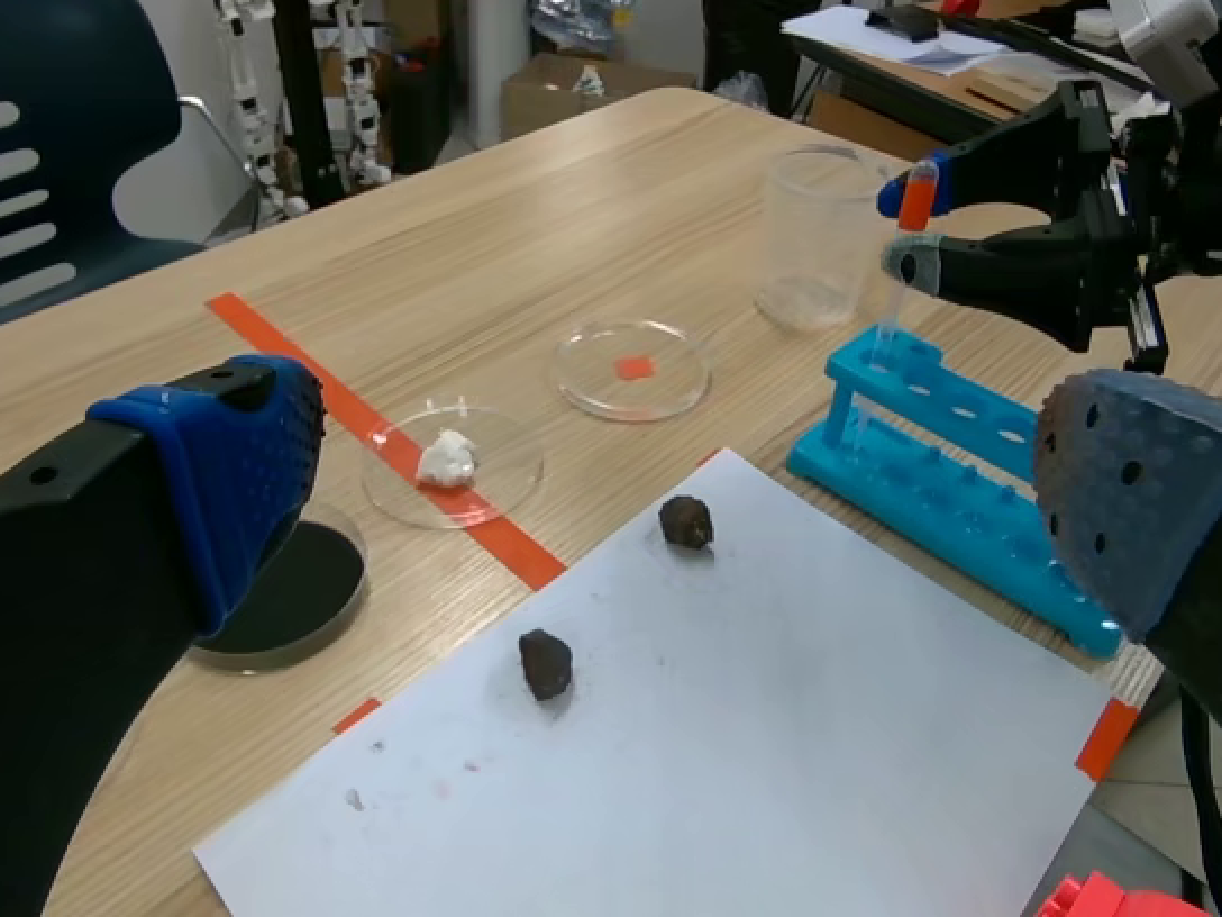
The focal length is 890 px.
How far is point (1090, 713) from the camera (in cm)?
34.5
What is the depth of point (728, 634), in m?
0.37
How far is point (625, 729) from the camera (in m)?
0.34
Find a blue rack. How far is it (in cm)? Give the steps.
Position in the image: (967, 518)
Edges: (941, 555), (1030, 410)
Apparent size = sqrt((1030 - 941)^2 + (555 - 410)^2) = 170 px
Real size ≈ 7.6 cm
Depth = focal length * real size / apparent size = 890 * 7.6 / 170 = 39.8 cm
